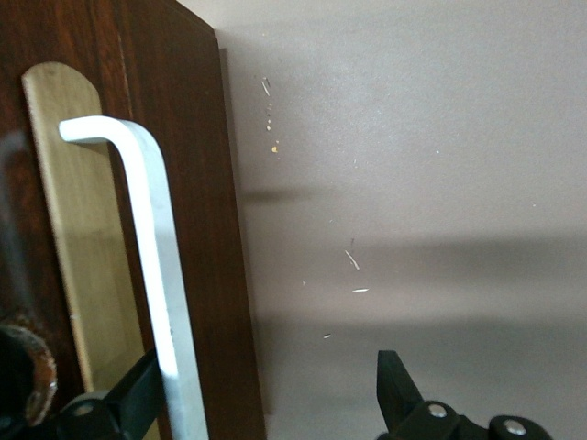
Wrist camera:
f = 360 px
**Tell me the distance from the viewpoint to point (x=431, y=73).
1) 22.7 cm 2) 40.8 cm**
1

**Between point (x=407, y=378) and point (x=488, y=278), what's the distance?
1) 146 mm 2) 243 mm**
1

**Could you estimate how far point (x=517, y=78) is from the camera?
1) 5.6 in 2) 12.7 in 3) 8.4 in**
3

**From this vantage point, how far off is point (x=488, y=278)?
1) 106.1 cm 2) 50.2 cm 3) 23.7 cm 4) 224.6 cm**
3

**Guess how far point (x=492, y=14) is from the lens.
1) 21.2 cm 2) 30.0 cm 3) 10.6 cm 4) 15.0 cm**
1

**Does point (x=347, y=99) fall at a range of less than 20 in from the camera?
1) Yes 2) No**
1

